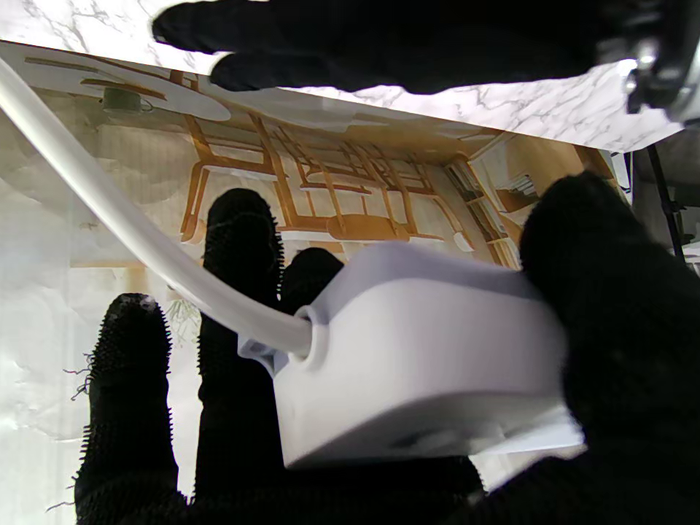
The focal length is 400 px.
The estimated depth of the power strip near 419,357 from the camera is 66 mm.
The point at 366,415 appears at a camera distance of 70 mm.
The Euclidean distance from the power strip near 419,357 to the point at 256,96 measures 804 mm.
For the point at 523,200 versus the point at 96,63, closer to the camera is the point at 96,63.
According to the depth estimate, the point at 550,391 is 66 mm from the camera.
